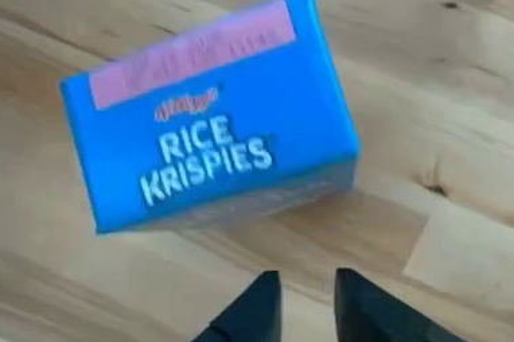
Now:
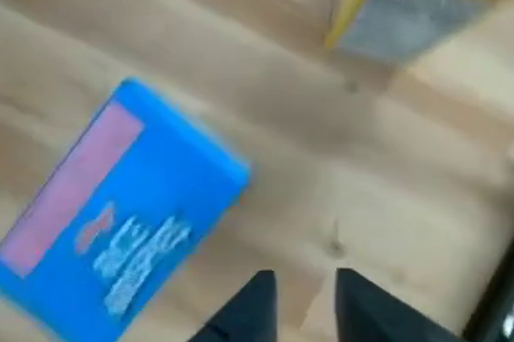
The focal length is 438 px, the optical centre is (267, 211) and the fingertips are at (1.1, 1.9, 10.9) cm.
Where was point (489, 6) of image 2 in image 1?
out of view
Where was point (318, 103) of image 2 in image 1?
[414, 26]
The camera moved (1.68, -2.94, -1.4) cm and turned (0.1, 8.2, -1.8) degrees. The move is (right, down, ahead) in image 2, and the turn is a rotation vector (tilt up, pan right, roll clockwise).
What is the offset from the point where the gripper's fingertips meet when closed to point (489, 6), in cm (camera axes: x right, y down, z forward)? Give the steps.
Match in image 1: out of view, so can't triangulate
Estimated depth ≈ 14.0 cm
Right of the camera = (x - centre x) · depth / focal length = (489 - 267) · 14.0 / 438 = 7.1 cm
Down from the camera = (y - centre y) · depth / focal length = (6 - 211) · 14.0 / 438 = -6.6 cm
From the fingertips = (right, down, depth) - fingertips = (7.1, -6.6, 14.0) - (1.1, 1.9, 10.9) = (6.0, -8.5, 3.1) cm
Would closing now pinch that exact spot? no
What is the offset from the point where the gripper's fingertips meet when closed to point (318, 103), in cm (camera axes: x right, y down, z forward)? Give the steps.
Match in image 1: (414, 26)
Lens distortion: small
Corrected for the turn = (414, 26) rotated by (-0.1, -8.2, 1.8) degrees = (352, 37)
Shift in y = 37 - 103 = -66 px
Pixels from centre = 37 - 211 = -174 px
Depth = (focal length · move down - pixels from centre · move ahead) / shift = (438 · (-2.94) - (-174) · (-1.4)) / (-66) = (-1287.72 - 243.6) / (-66) = -1531.32 / (-66) = 23.2 cm
Right of the camera = (x - centre x) · depth / focal length = (318 - 267) · 23.2 / 438 = 2.7 cm
Down from the camera = (y - centre y) · depth / focal length = (103 - 211) · 23.2 / 438 = -5.7 cm
From the fingertips = (right, down, depth) - fingertips = (2.7, -5.7, 23.2) - (1.1, 1.9, 10.9) = (1.6, -7.6, 12.3) cm
Would closing now pinch that exact spot? no
